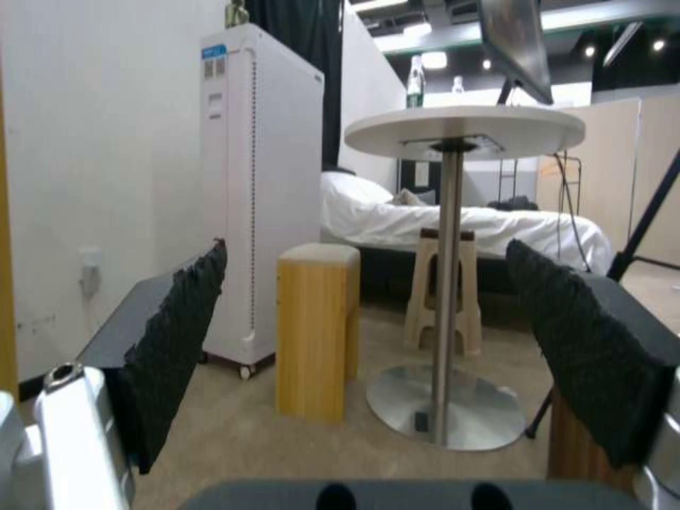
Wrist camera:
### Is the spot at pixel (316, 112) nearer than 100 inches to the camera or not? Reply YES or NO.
YES

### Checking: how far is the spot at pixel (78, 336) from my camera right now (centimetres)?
It's about 128.7 centimetres away.

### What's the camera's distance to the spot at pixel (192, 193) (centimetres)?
The depth is 173.3 centimetres.

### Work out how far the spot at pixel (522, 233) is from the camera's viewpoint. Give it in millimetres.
The depth is 1922 millimetres.

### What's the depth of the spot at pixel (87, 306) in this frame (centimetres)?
130.9 centimetres or so.

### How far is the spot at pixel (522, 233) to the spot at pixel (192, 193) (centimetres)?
Somewhere around 179.6 centimetres.

